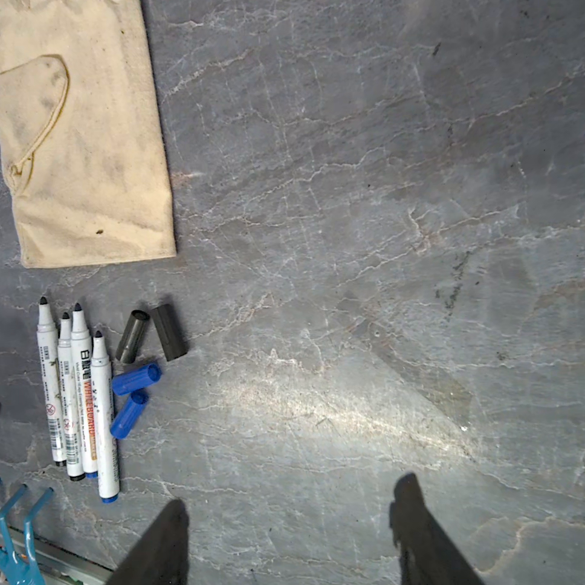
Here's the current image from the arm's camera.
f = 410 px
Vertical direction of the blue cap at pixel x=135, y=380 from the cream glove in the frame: down
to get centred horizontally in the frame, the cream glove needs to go right.
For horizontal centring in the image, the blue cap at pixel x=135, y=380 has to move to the right.
